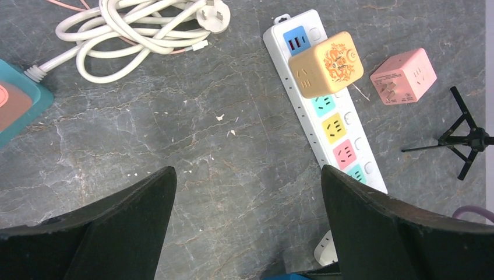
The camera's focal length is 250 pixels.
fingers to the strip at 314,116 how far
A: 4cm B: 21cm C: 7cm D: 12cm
B: 21cm
